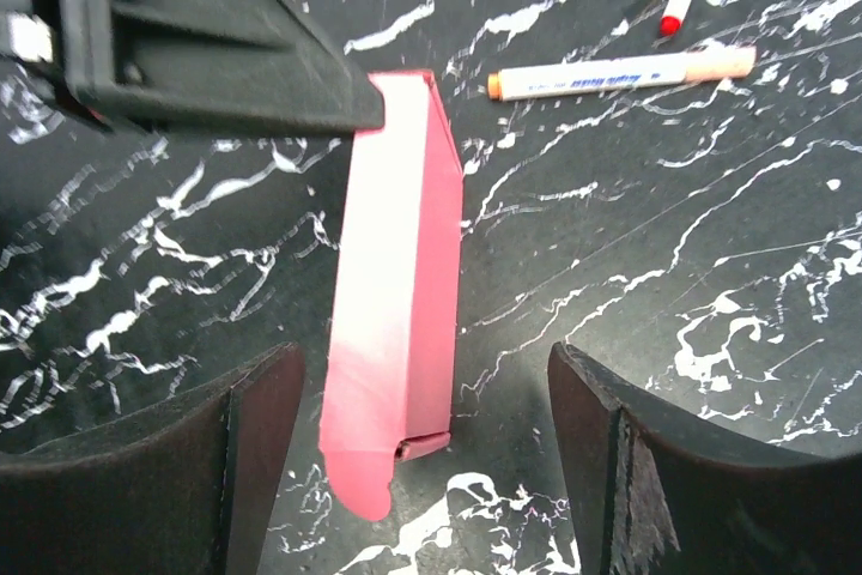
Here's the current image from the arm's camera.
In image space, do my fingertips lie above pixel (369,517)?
Yes.
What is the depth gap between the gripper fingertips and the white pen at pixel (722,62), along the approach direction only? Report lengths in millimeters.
150 mm.
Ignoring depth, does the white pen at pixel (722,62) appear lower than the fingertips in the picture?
No.
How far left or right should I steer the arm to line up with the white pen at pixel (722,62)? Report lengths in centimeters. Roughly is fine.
Right by 14 cm.
